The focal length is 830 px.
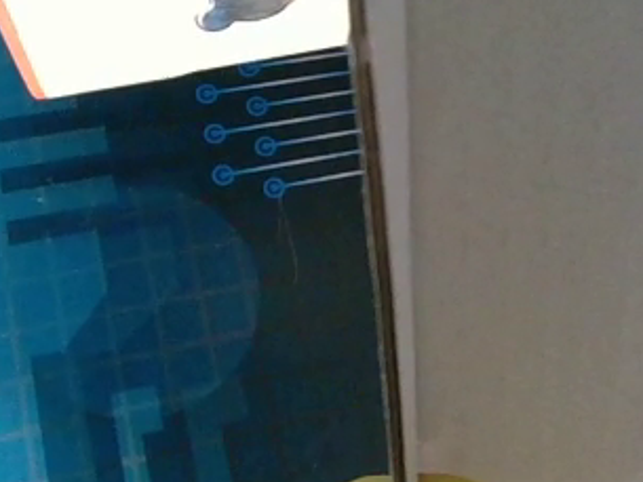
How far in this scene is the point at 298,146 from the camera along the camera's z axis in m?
0.70

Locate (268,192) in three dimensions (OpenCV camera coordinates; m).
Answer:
(-0.042, -0.040, 0.688)

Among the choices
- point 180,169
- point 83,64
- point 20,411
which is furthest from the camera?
point 180,169

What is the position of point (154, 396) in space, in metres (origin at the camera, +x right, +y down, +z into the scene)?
(-0.124, 0.117, 0.642)

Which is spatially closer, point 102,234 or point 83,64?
point 83,64

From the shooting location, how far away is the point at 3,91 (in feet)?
2.27

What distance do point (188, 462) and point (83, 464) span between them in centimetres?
7.5

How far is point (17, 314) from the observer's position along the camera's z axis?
649mm

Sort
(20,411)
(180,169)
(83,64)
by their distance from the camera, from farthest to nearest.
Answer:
(180,169) > (20,411) > (83,64)

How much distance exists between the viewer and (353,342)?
2.185ft

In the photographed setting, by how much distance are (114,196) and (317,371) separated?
0.699 feet

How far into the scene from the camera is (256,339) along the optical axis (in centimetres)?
65.8

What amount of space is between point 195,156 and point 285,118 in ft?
0.27

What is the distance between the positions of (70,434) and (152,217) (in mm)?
174

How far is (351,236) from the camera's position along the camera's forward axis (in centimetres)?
68.7

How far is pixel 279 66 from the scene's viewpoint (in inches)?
28.18

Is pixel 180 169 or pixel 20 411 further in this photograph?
pixel 180 169

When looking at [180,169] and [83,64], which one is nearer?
[83,64]

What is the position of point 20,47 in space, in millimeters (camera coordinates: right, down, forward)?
(-105, -68, 298)

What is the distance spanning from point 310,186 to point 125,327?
7.27 inches

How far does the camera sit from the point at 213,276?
66.7cm

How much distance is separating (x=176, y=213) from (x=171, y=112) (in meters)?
0.09

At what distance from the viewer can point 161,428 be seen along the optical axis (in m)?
0.64
